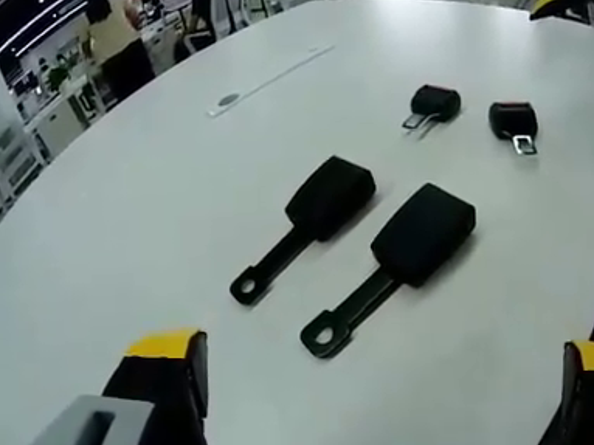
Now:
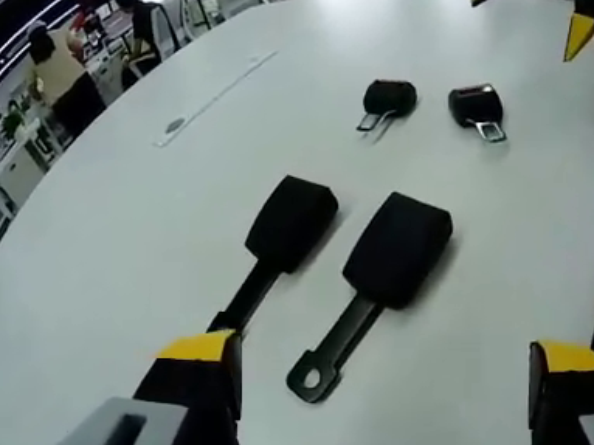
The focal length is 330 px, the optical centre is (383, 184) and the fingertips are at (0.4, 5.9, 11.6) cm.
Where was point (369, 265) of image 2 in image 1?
[395, 244]
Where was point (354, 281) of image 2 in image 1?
[379, 255]
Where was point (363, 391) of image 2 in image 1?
[373, 355]
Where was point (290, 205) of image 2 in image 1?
[332, 182]
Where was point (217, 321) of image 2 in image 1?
[246, 275]
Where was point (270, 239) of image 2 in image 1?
[309, 209]
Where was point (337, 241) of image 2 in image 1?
[370, 218]
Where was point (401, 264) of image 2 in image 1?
[424, 246]
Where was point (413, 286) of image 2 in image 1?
[432, 267]
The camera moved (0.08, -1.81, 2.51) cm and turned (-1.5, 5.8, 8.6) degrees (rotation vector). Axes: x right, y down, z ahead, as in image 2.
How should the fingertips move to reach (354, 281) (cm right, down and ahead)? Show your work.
Match in image 1: (379, 255)
Lens distortion: too large to triangulate
Depth: about 21.3 cm
Right of the camera: about -2.0 cm
Down from the camera: about 6.4 cm
Offset = (right, down, depth) - fingertips = (-2.0, 6.4, 21.3) - (0.4, 5.9, 11.6) = (-2.4, 0.5, 9.7) cm
Is that point where the fingertips would close? no
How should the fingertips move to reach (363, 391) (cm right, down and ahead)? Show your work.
Match in image 1: (373, 355)
Lens distortion: too large to triangulate
Depth: about 17.5 cm
Right of the camera: about -1.3 cm
Down from the camera: about 12.8 cm
Offset = (right, down, depth) - fingertips = (-1.3, 12.8, 17.5) - (0.4, 5.9, 11.6) = (-1.7, 6.9, 5.9) cm
Is that point where the fingertips would close? no
